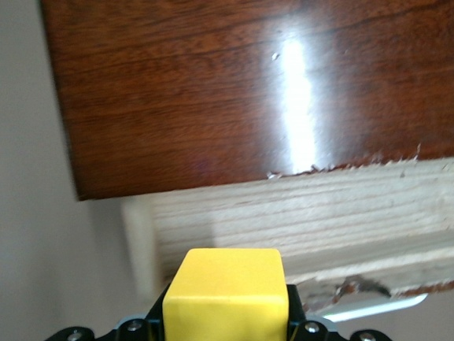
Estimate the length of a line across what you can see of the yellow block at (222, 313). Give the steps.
Actual size ≈ 4.8 cm
Opposite edges: (164, 313), (287, 313)
Apparent size = 287 − 164 = 123 px
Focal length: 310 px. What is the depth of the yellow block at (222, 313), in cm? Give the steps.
Depth = focal length × actual size ÷ apparent size = 310 × 4.8 ÷ 123 = 12.1 cm
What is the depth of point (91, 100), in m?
0.171
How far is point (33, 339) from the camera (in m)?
0.372
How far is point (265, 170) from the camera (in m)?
0.184
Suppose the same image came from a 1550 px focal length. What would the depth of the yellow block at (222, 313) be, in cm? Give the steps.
Depth = focal length × actual size ÷ apparent size = 1550 × 4.8 ÷ 123 = 60.5 cm
